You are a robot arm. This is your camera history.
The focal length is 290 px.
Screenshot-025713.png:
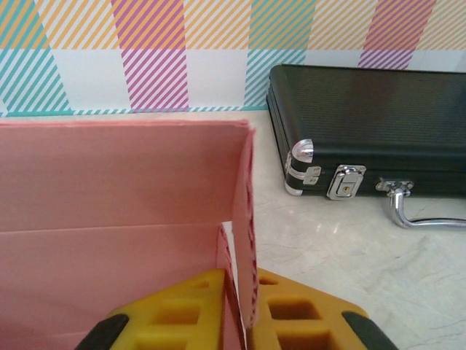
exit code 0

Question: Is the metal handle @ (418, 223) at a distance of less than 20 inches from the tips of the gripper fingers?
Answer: yes

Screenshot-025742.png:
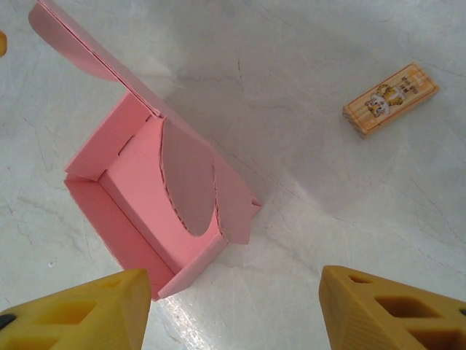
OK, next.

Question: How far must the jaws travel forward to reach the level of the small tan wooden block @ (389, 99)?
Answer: ~5.9 inches

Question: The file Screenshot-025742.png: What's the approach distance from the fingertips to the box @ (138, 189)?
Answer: ~7.1 inches

